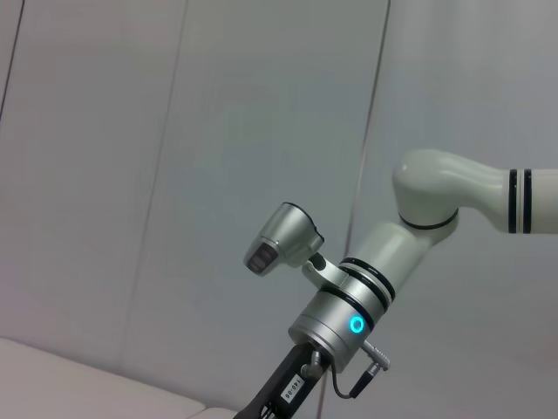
Q: As seen in the photo, which lies farther from the camera: the grey wall seen at 130,174 or pixel 370,295?
A: The grey wall seen at 130,174.
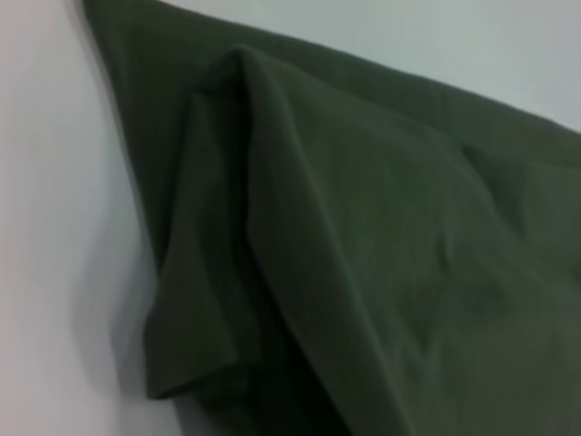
Q: As seen in the photo, which lies farther from the camera: pixel 22,432 or pixel 356,41?
A: Pixel 356,41.
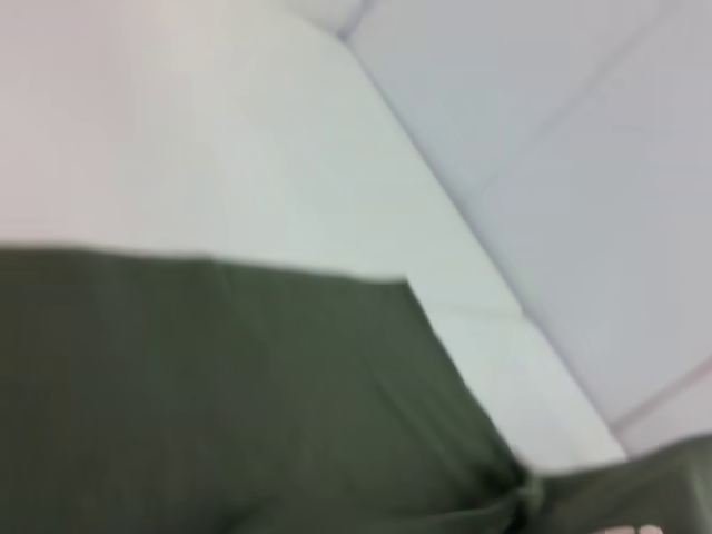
Q: As seen in the photo, which lies farther from the camera: pixel 269,194 or the dark cloth seen at 224,401?
A: Pixel 269,194.
